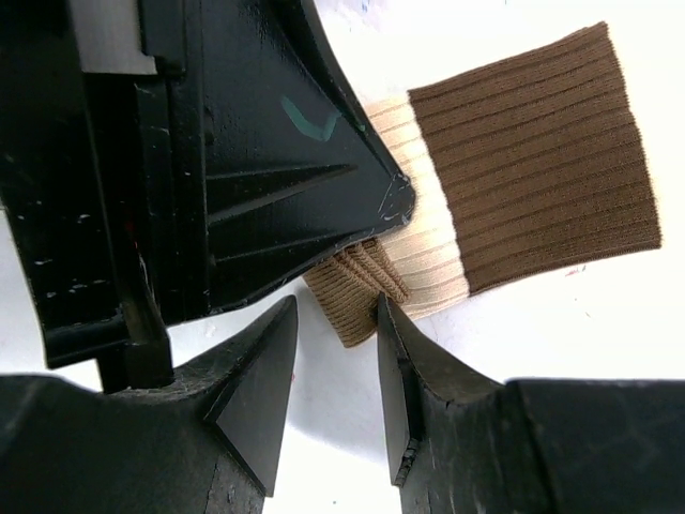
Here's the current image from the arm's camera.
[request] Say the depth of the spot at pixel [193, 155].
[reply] 6.9 centimetres.
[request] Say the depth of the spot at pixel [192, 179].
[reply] 7.1 centimetres.
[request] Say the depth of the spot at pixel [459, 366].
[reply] 8.6 centimetres.
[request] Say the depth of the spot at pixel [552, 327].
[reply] 16.0 centimetres.
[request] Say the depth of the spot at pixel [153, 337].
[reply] 6.5 centimetres.
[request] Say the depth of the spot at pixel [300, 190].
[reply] 10.3 centimetres.
